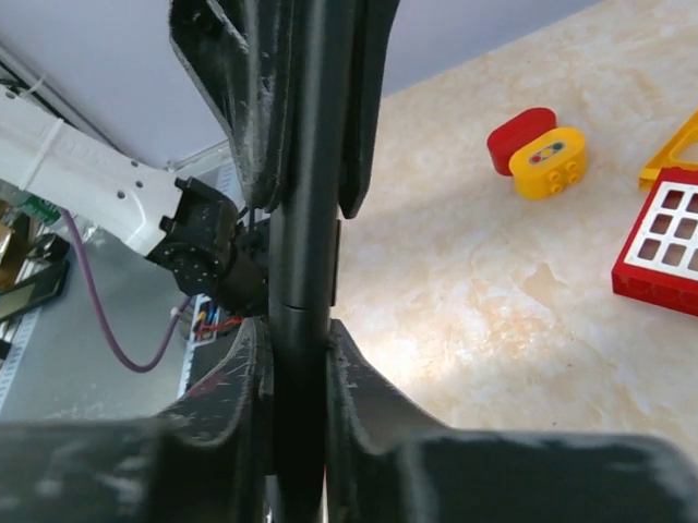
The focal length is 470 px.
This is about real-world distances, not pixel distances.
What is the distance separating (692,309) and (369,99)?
0.319 metres

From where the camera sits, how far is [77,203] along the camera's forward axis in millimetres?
357

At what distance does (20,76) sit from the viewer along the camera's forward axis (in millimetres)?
609

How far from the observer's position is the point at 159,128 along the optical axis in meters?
0.707

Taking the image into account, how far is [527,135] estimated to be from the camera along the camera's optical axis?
436mm

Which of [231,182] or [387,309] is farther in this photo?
[231,182]

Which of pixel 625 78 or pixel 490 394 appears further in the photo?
pixel 625 78

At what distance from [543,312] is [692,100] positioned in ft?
0.748

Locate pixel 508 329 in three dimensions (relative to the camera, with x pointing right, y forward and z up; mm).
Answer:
(126, 383, -54)

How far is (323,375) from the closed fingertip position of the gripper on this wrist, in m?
0.037

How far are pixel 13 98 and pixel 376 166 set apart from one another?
35.7 centimetres

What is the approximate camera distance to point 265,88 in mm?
97

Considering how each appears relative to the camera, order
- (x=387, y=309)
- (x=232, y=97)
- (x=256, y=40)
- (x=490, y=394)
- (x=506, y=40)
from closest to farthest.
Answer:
(x=256, y=40) → (x=232, y=97) → (x=490, y=394) → (x=387, y=309) → (x=506, y=40)

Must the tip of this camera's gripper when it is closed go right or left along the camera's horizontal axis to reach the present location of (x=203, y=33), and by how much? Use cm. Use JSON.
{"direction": "left", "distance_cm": 2.8}

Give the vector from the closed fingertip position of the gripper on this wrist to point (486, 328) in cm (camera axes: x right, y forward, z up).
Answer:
(12.6, 24.2, -3.3)

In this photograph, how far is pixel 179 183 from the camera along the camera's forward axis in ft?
1.344

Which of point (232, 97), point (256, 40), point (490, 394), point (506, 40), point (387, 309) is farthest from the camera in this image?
point (506, 40)

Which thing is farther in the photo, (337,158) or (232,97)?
(232,97)

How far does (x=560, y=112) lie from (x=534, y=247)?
0.511 feet

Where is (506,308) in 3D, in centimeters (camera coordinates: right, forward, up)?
(12.7, 39.2, -3.9)

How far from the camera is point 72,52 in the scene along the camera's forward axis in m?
0.602

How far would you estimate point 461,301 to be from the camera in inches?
16.29

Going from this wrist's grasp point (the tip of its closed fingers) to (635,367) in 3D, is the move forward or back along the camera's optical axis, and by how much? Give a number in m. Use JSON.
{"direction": "forward", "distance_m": 0.182}

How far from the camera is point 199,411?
77 millimetres

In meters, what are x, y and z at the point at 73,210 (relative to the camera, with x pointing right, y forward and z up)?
(-0.221, 0.361, 0.041)

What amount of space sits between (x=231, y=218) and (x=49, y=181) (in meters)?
0.150

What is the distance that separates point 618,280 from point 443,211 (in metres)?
0.174
